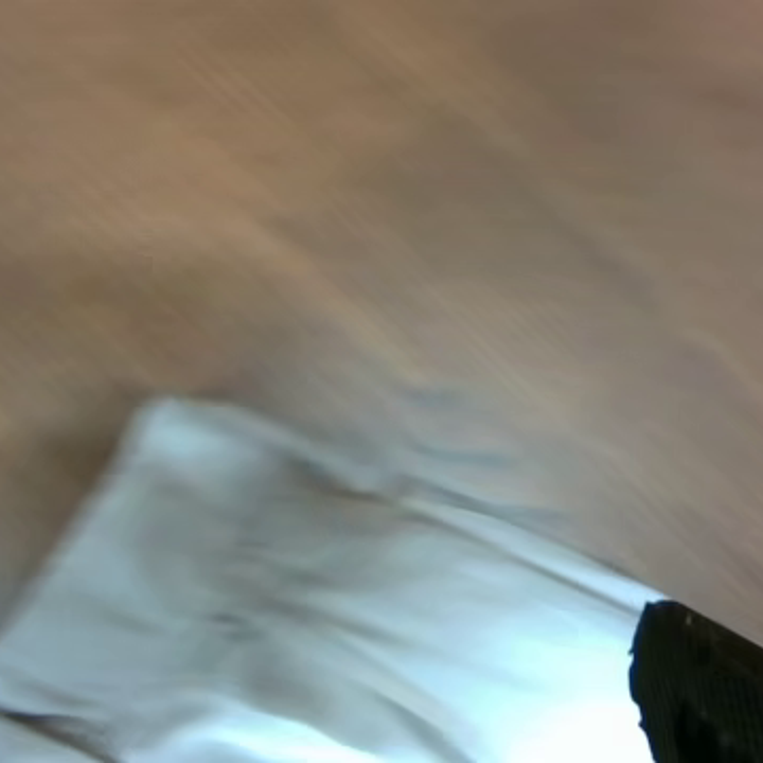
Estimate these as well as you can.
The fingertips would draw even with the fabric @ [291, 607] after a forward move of 114 millimetres.
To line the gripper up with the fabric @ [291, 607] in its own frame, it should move 6 millimetres left and 107 millimetres down.
